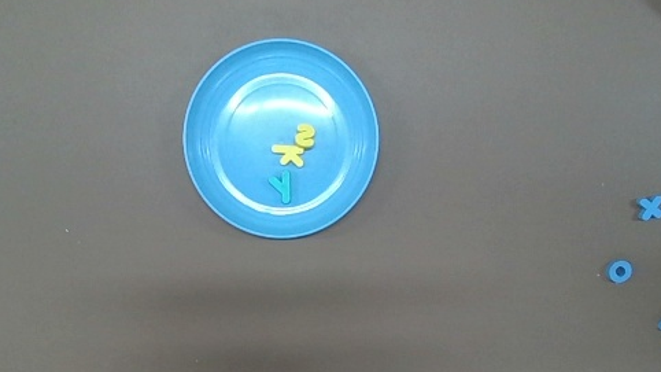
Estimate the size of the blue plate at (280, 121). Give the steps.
Actual size ≈ 19.8 cm
Edge pixels: (281, 40), (281, 238)
Size in pixels = 238 - 40 = 198 px
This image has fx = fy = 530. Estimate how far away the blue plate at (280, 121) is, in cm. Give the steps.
Depth = focal length * actual size / size in pixels = 530 * 19.8 / 198 = 53.0 cm
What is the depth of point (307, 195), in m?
0.561
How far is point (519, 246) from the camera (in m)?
0.579
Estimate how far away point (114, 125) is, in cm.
55.8
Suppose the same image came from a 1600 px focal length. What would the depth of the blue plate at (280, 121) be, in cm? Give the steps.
Depth = focal length * actual size / size in pixels = 1600 * 19.8 / 198 = 160.0 cm
